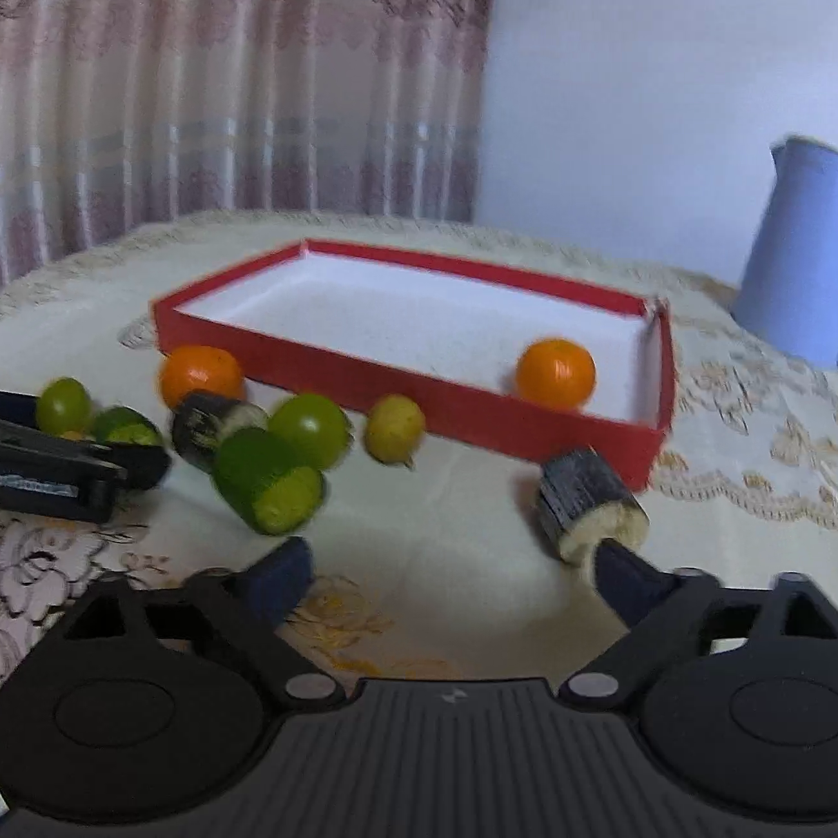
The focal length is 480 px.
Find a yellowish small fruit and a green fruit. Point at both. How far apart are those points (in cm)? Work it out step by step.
Yellowish small fruit: pixel (394, 432), depth ≈ 20.3 cm
Green fruit: pixel (312, 423), depth ≈ 19.3 cm
Difference across the image ≈ 3.3 cm
Depth difference = 20.3 − 19.3 = 1.0 cm
Total distance = √(difference across the image² + depth difference²) = √(3.3² + 1.0²) = 3.4 cm
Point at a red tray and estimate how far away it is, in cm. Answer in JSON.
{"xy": [354, 324], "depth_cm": 33.2}
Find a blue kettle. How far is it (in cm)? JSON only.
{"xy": [806, 286], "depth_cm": 37.4}
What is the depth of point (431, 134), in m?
1.17
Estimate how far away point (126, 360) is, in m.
0.28
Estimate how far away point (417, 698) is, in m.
0.05
